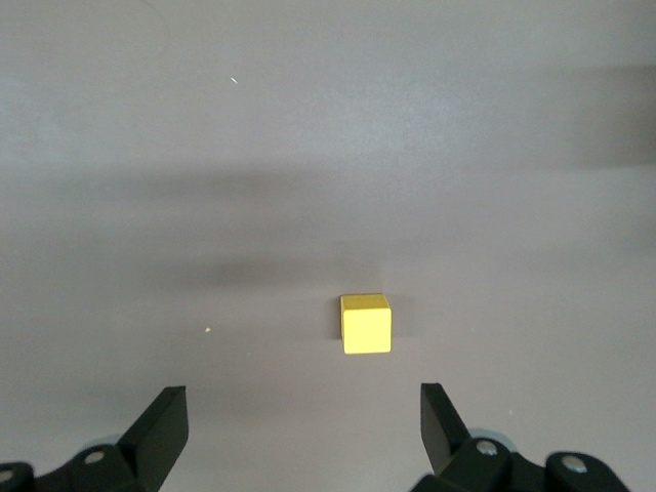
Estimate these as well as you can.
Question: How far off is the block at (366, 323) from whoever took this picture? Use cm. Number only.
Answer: 41.6

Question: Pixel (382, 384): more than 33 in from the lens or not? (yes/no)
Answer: No.

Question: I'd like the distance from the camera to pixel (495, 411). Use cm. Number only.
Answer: 49.9

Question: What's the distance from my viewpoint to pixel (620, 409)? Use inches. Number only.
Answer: 19.8

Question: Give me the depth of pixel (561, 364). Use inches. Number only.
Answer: 19.1

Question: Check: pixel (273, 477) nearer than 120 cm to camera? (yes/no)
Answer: Yes.

